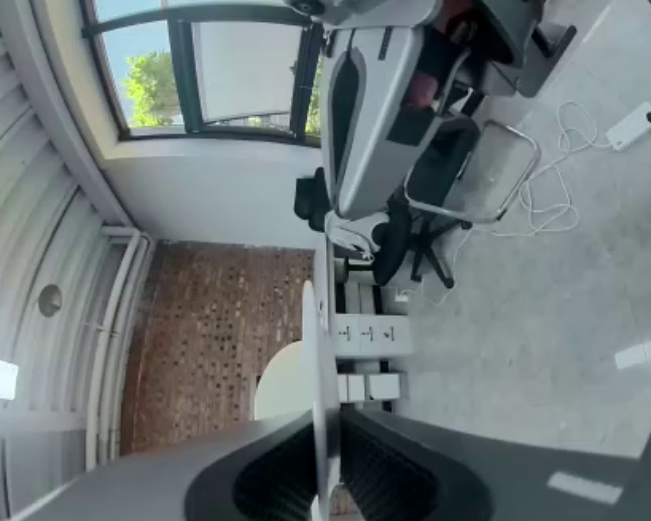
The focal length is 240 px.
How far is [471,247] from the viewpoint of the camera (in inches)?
54.50

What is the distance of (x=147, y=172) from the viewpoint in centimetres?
187.7

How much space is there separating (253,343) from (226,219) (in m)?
1.25

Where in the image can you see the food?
(279, 381)

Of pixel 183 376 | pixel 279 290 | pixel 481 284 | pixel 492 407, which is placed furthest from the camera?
pixel 279 290

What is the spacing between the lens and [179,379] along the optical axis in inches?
69.62

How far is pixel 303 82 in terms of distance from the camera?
160.3 centimetres

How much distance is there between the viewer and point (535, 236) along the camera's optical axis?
3.052ft

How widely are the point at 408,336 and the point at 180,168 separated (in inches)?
96.38

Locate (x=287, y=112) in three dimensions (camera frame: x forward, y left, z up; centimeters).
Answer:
(179.3, 30.2, 117.8)

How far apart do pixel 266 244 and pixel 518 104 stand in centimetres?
244.7

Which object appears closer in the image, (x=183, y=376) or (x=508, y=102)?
(x=508, y=102)

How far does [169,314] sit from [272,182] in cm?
156.3

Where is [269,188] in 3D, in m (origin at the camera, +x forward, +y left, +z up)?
(2.103, 0.489, 0.637)

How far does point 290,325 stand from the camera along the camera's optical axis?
7.237ft

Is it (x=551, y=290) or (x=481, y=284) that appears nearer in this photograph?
(x=551, y=290)

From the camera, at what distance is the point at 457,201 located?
154.2 centimetres

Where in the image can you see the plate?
[320, 370]

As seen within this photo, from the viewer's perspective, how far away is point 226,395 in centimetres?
178.4
